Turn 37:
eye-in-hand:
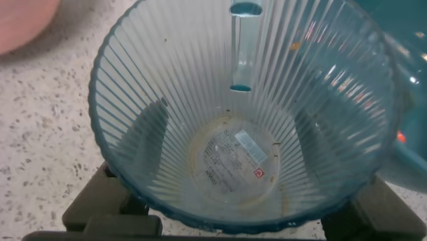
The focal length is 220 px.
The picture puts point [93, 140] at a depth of 0.166 m.
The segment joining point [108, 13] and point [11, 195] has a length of 0.169 m.
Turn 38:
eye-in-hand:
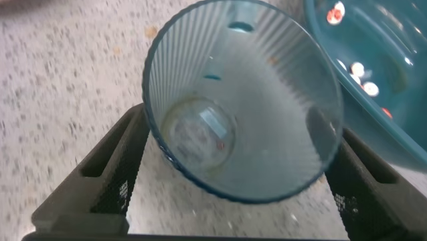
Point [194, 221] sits 0.169 m from the camera.
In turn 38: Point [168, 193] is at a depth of 0.168 m.
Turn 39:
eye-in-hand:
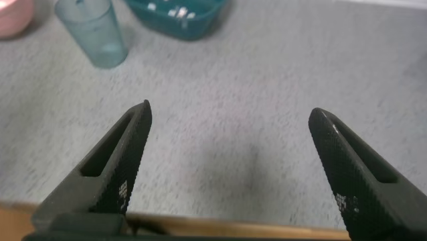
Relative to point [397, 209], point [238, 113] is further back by 0.321 m.
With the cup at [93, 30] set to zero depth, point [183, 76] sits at 0.080 m.
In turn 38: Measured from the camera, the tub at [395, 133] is 0.139 m away.
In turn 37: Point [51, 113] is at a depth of 0.166 m.
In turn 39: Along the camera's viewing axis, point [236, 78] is 0.423 m out.
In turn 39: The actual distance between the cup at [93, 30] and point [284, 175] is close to 0.376 m.
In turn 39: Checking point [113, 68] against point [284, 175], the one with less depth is point [284, 175].
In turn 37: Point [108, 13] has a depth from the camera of 0.207 m.
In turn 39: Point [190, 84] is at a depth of 0.411 m.
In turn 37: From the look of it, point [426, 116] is 0.247 m from the camera.
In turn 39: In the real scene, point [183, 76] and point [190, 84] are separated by 0.022 m, point to point.
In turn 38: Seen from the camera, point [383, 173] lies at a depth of 0.079 m.
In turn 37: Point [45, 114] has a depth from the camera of 0.164 m.
